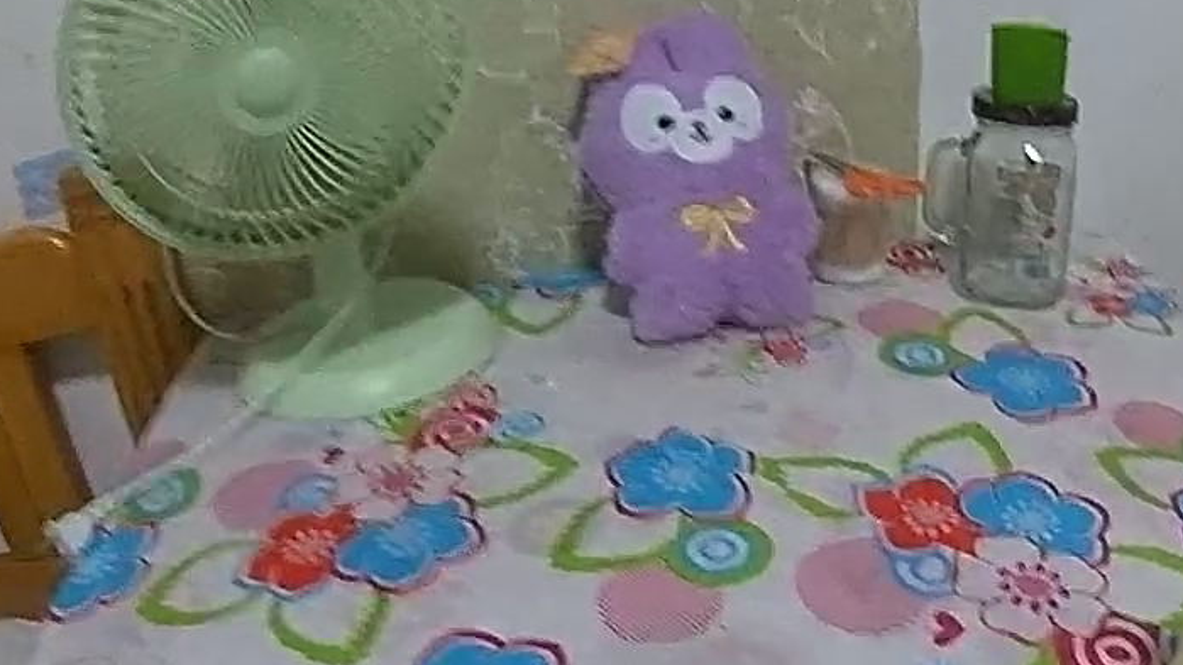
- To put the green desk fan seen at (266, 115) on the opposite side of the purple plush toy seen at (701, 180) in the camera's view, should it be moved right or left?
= right
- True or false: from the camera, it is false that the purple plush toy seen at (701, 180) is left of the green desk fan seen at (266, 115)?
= true
